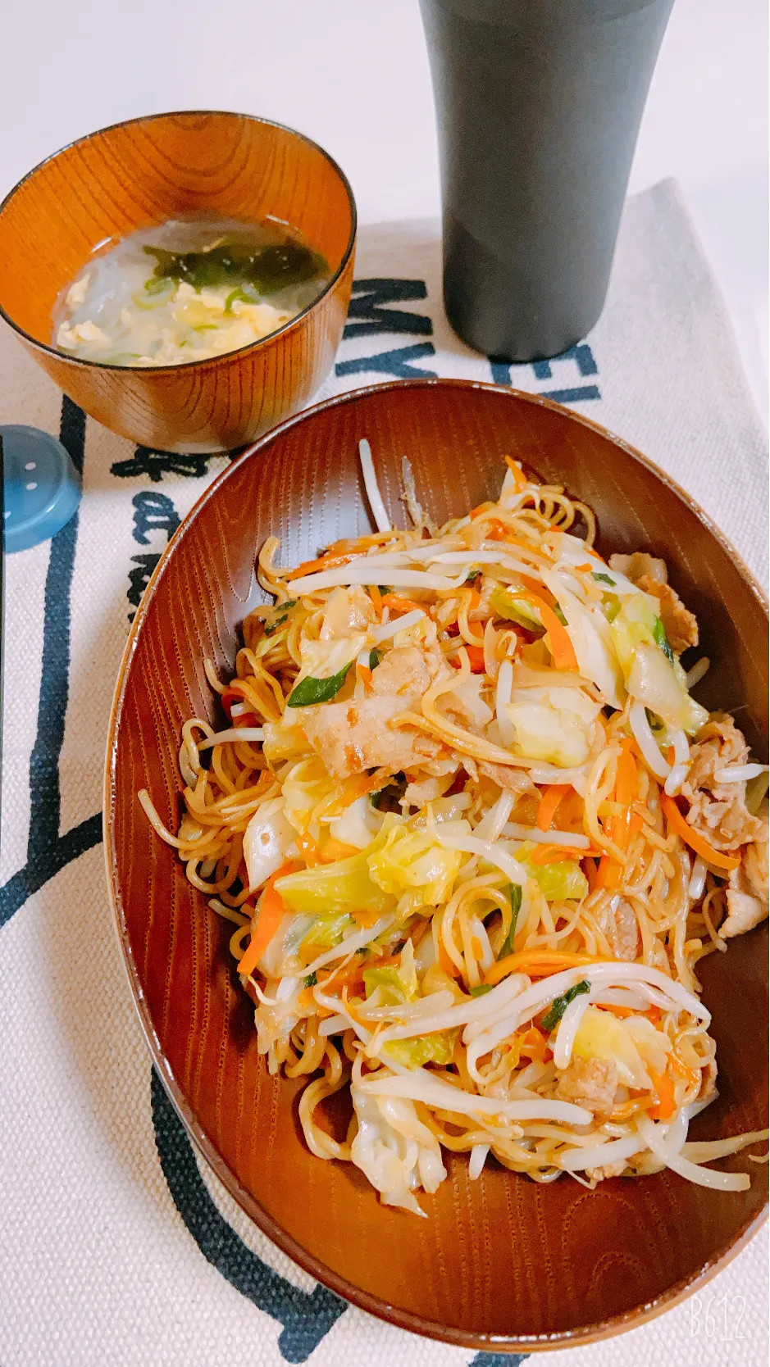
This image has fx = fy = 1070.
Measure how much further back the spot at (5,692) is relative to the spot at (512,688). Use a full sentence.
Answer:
The range offset of the spot at (5,692) beyond the spot at (512,688) is 61mm.
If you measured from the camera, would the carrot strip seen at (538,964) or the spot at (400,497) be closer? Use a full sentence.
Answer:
Between the carrot strip seen at (538,964) and the spot at (400,497), the one more in the foreground is the carrot strip seen at (538,964).
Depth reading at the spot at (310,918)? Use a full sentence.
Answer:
The spot at (310,918) sits 320mm from the camera.
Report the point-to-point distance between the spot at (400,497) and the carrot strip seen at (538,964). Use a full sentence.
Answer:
Going straight from the spot at (400,497) to the carrot strip seen at (538,964) covers 186mm.
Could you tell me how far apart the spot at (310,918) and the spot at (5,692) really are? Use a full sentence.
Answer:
Between the spot at (310,918) and the spot at (5,692), the distance is 156mm.
